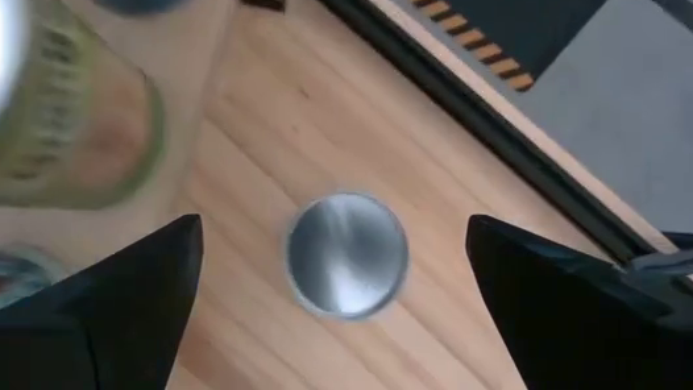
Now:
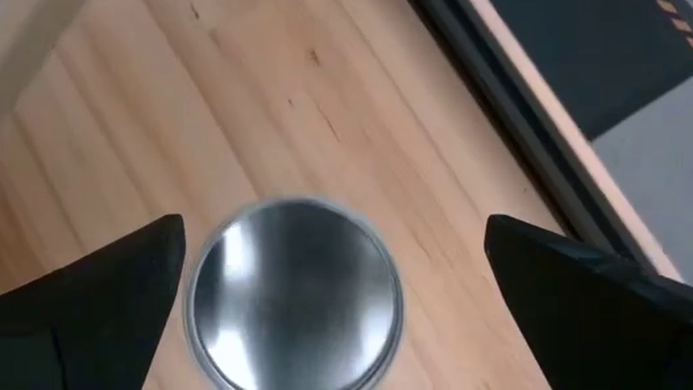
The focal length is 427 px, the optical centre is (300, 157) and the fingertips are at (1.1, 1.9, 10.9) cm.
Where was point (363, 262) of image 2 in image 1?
[381, 231]
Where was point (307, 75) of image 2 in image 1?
[305, 109]
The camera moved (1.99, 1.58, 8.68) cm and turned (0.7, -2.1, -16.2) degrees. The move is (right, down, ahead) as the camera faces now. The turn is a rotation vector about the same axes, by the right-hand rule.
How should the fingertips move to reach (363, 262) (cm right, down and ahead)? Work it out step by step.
In image 1: (381, 231)
Lens distortion: small
Corrected for the turn = (381, 231) rotated by (-0.7, 2.1, 16.2) degrees = (372, 259)
Disparity in x = 372 − 363 = 9 px, too small to triangulate
Estimated depth ≈ 13.7 cm
Right of the camera = (x − centre x) × depth / focal length = (363 − 300) × 13.7 / 427 = 2.0 cm
Down from the camera = (y − centre y) × depth / focal length = (262 − 157) × 13.7 / 427 = 3.4 cm
Offset = (right, down, depth) − fingertips = (2.0, 3.4, 13.7) − (1.1, 1.9, 10.9) = (0.9, 1.5, 2.8) cm
Between the fingers? no
